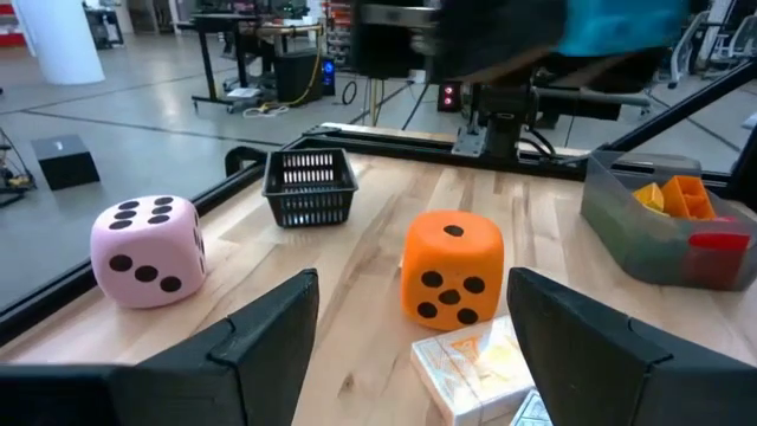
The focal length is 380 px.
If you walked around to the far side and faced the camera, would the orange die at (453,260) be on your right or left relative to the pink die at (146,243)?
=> left
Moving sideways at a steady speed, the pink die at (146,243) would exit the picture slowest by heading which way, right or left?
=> right
